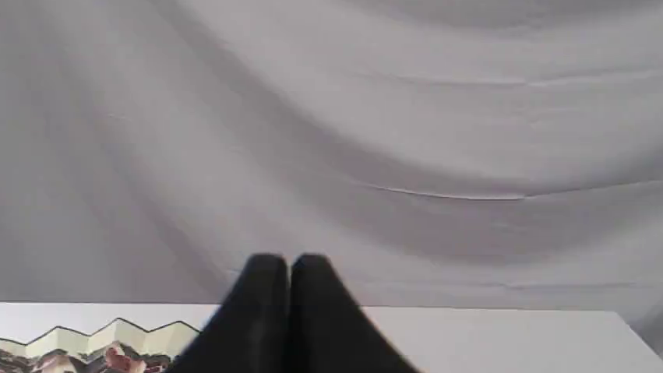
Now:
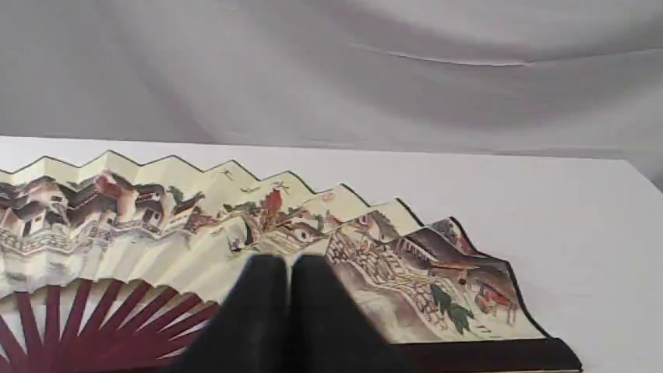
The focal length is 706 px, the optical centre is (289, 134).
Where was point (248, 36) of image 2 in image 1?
[250, 174]
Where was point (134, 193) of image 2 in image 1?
[142, 364]
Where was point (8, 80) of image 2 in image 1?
[18, 222]
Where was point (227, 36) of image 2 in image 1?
[231, 175]
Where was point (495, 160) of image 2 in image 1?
[488, 316]
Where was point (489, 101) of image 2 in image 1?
[486, 232]
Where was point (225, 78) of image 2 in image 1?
[229, 215]
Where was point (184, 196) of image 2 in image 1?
hidden
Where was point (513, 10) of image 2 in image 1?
[502, 145]
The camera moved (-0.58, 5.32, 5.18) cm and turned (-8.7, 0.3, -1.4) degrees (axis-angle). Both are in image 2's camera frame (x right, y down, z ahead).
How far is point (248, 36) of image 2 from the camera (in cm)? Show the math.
Same point in image 1: (250, 174)
Lens distortion: small
Without the rotation = (250, 174) rotated by (8.7, -0.3, 1.4) degrees = (247, 66)
Disparity in y = 66 − 36 = 30 px
Pixels from centre = 66 − 134 = -68 px
Depth = (focal length × move down − pixels from centre × move ahead) ÷ disparity = (706 × 5.32 − (-68) × 5.18) ÷ 30 = (3755.92 − (-352.24)) ÷ 30 = 4108.16 ÷ 30 = 136.9 cm
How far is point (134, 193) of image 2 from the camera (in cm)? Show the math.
Same point in image 1: (142, 364)
Lens distortion: small
Without the rotation = (142, 364) rotated by (8.7, -0.3, 1.4) degrees = (139, 247)
Disparity in y = 247 − 193 = 54 px
Pixels from centre = 247 − 134 = 113 px
Depth = (focal length × move down − pixels from centre × move ahead) ÷ disparity = (706 × 5.32 − 113 × 5.18) ÷ 54 = (3755.92 − 585.34) ÷ 54 = 3170.58 ÷ 54 = 58.7 cm
